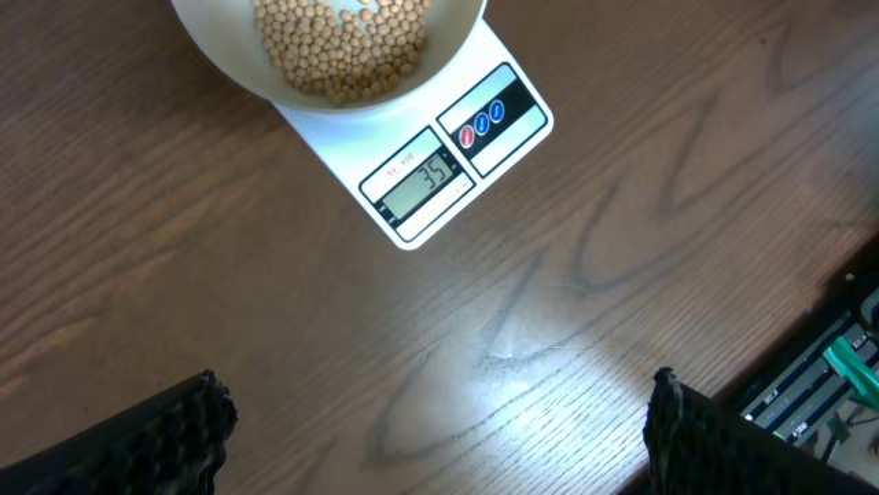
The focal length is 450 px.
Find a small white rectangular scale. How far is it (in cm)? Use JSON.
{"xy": [416, 153], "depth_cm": 31.7}
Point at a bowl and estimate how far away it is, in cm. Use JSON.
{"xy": [230, 46], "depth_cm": 25.0}
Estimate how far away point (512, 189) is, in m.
0.34
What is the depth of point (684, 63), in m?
0.36
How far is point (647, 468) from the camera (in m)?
0.36
